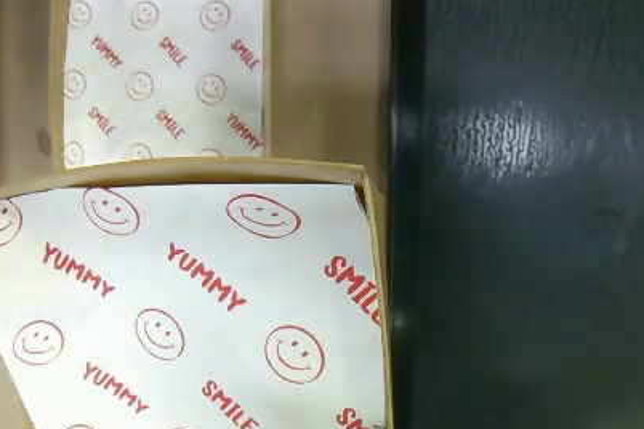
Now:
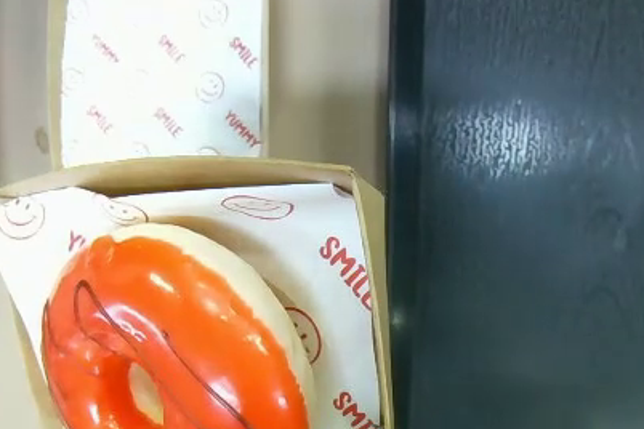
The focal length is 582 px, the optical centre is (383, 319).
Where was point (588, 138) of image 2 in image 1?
[589, 139]
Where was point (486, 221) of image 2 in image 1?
[487, 223]
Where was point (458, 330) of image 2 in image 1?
[460, 331]
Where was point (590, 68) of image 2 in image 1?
[590, 69]
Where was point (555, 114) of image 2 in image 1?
[555, 116]
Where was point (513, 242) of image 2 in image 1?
[514, 243]
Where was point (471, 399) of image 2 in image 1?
[473, 400]
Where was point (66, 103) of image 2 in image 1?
[68, 105]
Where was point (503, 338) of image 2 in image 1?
[504, 339]
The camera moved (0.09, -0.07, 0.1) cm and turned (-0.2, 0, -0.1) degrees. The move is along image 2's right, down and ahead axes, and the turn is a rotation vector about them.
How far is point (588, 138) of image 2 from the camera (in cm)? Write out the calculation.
Same point in image 1: (589, 139)
Lens distortion: too large to triangulate
Depth by eye ≈ 31.0 cm
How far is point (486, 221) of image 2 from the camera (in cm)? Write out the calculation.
Same point in image 1: (487, 223)
Lens distortion: small
Corrected for the turn = (487, 223) rotated by (0.2, 0, 0.1) degrees = (487, 221)
Shift in x = 487 - 486 = 1 px, too small to triangulate
Depth by eye ≈ 33.0 cm
